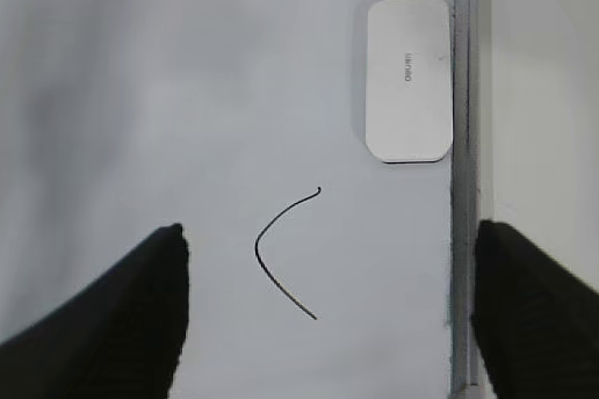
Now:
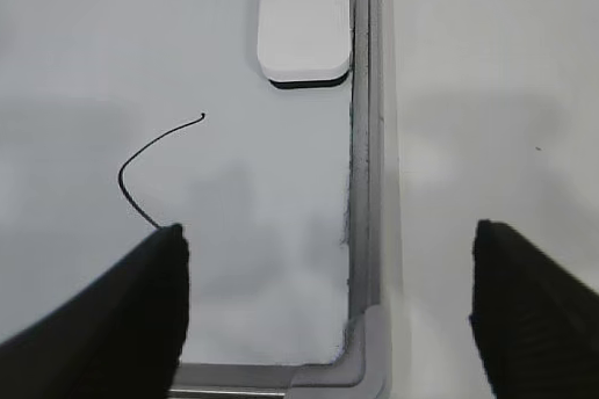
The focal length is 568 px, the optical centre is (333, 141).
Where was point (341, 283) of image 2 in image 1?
[445, 360]
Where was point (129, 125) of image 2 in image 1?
[259, 196]
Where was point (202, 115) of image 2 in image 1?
[318, 189]
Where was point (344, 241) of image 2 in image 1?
[447, 322]
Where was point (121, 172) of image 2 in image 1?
[256, 244]
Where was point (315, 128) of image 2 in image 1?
[418, 207]
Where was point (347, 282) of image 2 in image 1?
[450, 360]
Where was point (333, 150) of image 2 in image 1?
[436, 231]
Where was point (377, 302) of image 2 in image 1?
[474, 377]
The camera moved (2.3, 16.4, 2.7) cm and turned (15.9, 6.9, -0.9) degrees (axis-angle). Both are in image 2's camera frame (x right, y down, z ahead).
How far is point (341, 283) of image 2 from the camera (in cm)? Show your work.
In image 1: (445, 360)
Lens distortion: small
Corrected for the turn = (445, 360) rotated by (-15.9, -6.9, 0.9) degrees = (382, 564)
Shift in y = 564 - 283 = 281 px
Pixels from centre = 564 - 141 = 423 px
Depth = (focal length × move down - pixels from centre × move ahead) / shift = (568 × 16.4 - 423 × 2.7) / 281 = (9315.2 - 1142.1) / 281 = 8173.1 / 281 = 29.1 cm
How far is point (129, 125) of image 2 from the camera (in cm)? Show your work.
In image 1: (259, 196)
Lens distortion: small
Corrected for the turn = (259, 196) rotated by (-15.9, -6.9, 0.9) degrees = (177, 366)
Shift in y = 366 - 125 = 241 px
Pixels from centre = 366 - 141 = 225 px
Depth = (focal length × move down - pixels from centre × move ahead) / shift = (568 × 16.4 - 225 × 2.7) / 241 = (9315.2 - 607.5) / 241 = 8707.7 / 241 = 36.1 cm
